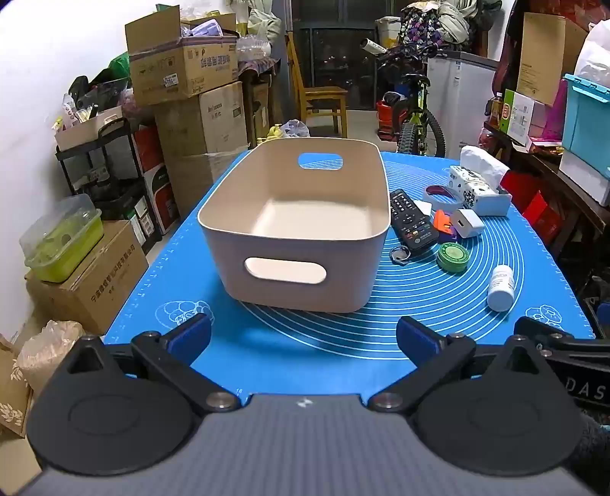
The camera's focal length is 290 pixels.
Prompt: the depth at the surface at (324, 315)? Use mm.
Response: Maybe 329 millimeters.

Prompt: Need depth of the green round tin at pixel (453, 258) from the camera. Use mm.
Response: 370 millimeters, roughly.

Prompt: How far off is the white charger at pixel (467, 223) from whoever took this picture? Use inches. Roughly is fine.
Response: 16 inches from the camera.

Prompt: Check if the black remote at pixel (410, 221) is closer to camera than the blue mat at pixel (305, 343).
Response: No.

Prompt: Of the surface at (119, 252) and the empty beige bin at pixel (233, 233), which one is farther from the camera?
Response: the surface at (119, 252)

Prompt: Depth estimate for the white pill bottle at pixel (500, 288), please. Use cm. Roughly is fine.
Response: 29 centimeters or so.

